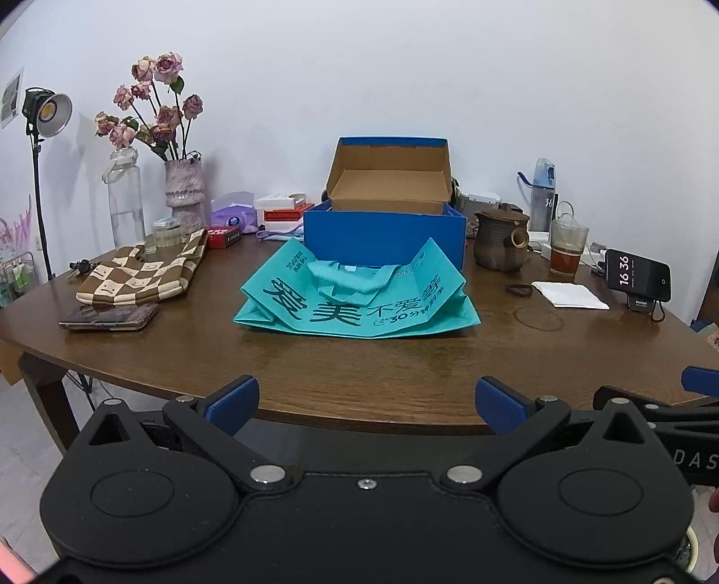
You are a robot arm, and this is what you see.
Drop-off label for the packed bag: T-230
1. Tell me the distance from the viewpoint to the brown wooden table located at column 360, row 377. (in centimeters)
30.6 centimeters
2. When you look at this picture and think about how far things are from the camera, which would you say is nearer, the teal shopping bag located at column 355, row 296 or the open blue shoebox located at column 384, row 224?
The teal shopping bag
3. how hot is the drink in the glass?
Can't tell from a photo
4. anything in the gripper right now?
No, nothing held
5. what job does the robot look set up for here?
Probably packing or tidying tabletop items
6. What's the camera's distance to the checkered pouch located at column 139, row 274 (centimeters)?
52.2 centimeters
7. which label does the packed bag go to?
The packed bag goes to T-230.
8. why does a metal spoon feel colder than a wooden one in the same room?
Metal conducts heat away from your hand faster than wood does.
